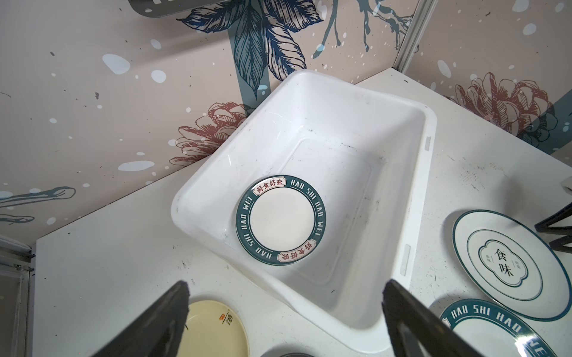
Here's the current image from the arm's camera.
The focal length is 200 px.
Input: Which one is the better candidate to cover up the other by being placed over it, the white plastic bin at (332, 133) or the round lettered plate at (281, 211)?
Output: the white plastic bin
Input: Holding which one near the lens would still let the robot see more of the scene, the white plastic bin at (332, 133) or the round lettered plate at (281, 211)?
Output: the round lettered plate
